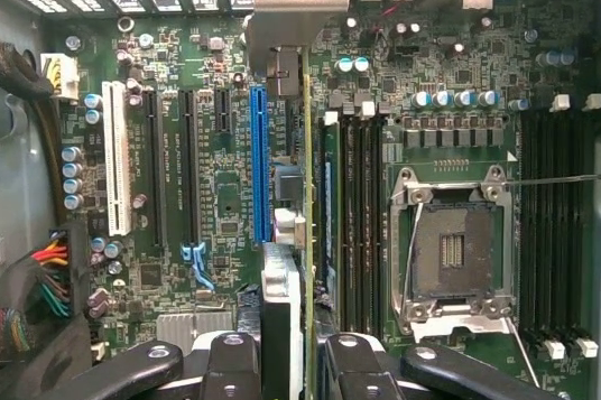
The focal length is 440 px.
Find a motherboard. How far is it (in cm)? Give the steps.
Pixel: (186, 151)
Opposite edges: (66, 185), (587, 194)
Span in the image = √((587 - 66)² + (194 - 185)²) = 521 px
Actual span ≈ 31.3 cm
Distance = focal length × actual span / span in the image = 440 × 31.3 / 521 = 26.4 cm
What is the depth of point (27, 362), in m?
0.18
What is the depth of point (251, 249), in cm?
26.5
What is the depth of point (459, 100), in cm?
26.1
